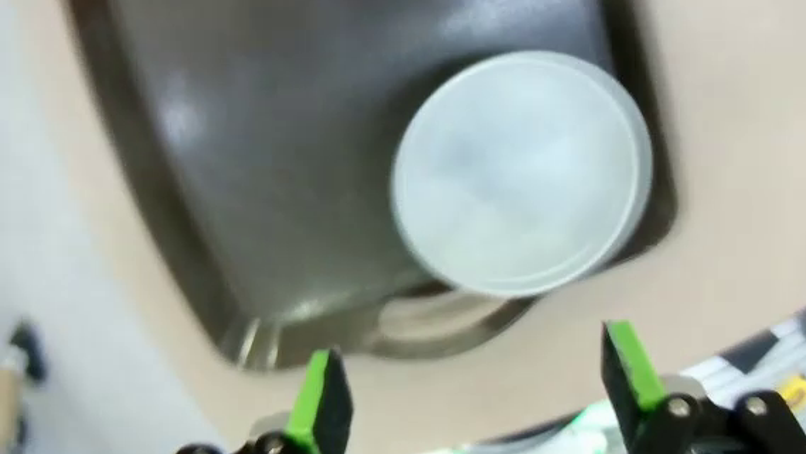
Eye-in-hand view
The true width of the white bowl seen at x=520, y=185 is 15.5 cm.
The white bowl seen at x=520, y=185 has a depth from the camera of 28.8 cm.
